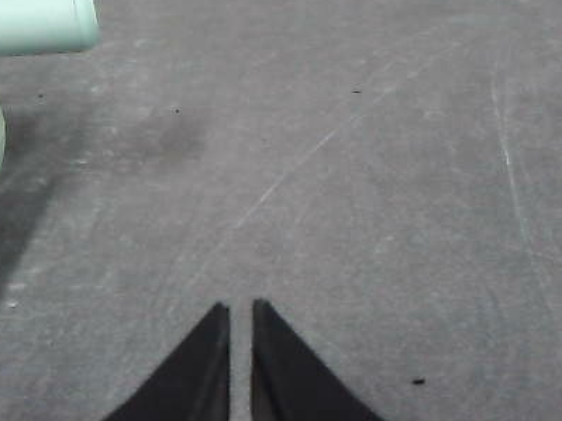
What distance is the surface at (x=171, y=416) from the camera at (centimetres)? 8.2 centimetres
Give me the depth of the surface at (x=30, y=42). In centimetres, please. 26.0 centimetres
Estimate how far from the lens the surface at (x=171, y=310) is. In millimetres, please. 282 millimetres
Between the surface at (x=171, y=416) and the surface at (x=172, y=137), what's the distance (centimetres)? 32.7 centimetres
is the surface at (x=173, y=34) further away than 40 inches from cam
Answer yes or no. No
